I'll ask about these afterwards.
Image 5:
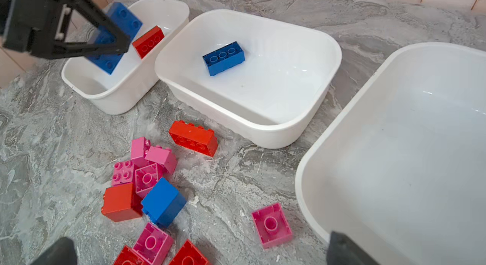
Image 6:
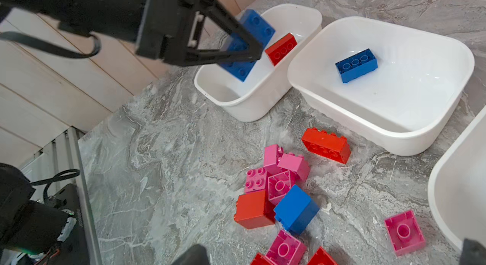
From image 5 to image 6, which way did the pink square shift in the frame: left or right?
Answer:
right
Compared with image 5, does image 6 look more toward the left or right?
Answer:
left
